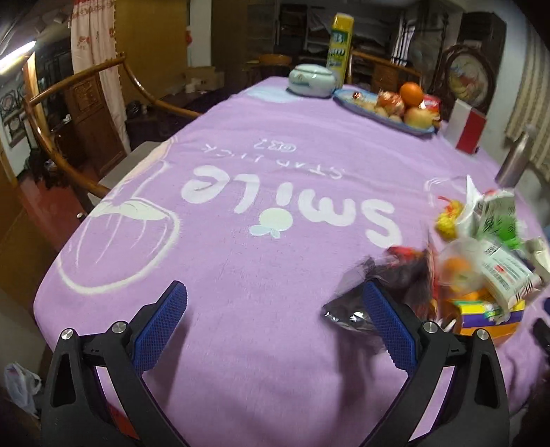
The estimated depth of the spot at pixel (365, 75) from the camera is 319.6 cm.
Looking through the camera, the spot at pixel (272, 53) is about 259.3 cm away.
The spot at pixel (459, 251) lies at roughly 13.8 cm from the camera.
